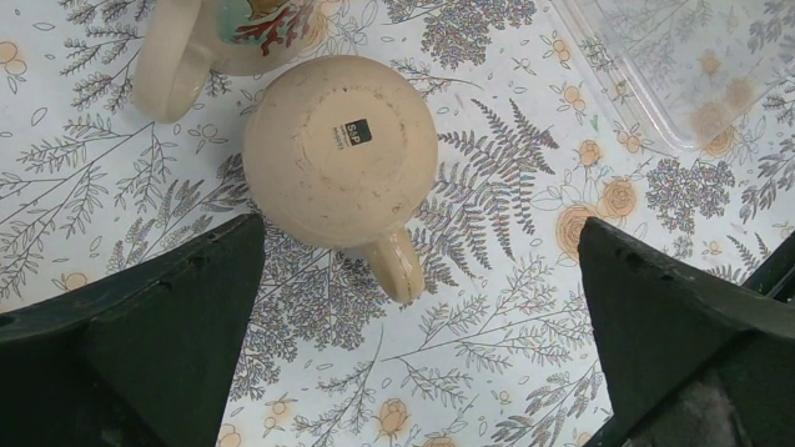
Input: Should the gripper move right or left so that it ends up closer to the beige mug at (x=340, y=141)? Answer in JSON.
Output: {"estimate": "left"}
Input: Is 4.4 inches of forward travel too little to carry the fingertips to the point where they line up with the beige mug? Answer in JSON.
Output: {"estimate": false}
